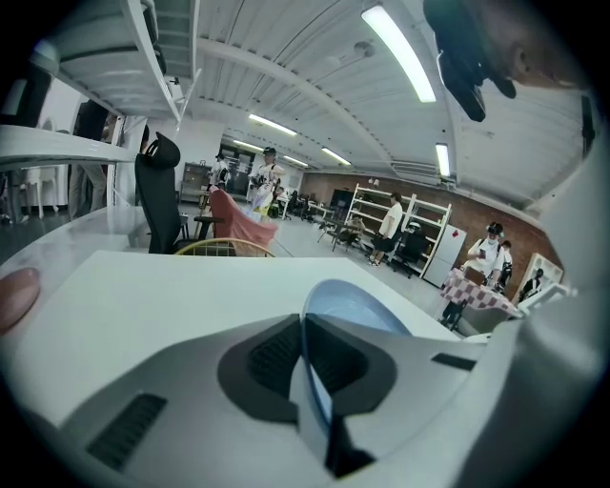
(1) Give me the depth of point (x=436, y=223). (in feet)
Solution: 9.4 ft
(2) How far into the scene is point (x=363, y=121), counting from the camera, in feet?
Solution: 7.6 ft
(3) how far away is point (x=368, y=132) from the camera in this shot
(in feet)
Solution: 8.6 ft
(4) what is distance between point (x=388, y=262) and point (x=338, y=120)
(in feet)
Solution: 12.1 ft
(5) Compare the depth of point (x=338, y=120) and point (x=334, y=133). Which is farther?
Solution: Point (x=334, y=133)
